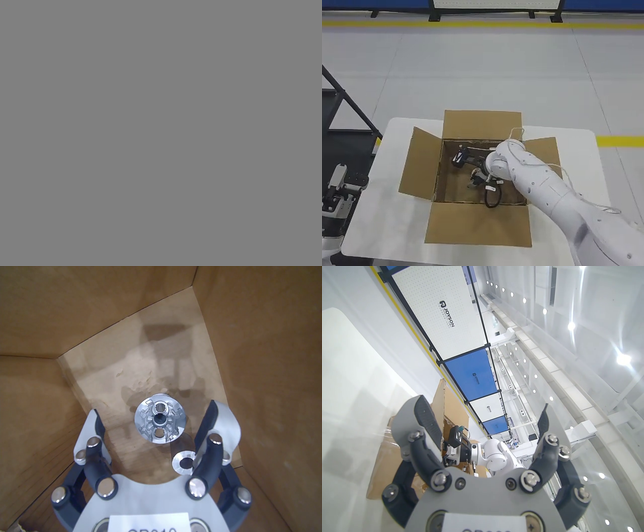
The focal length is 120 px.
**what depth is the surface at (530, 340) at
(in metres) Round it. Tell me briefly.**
Estimated at 6.5 m.

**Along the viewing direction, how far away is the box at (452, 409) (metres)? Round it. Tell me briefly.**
It's about 0.5 m away.

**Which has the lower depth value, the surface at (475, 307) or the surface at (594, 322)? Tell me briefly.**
Closer: the surface at (475, 307)

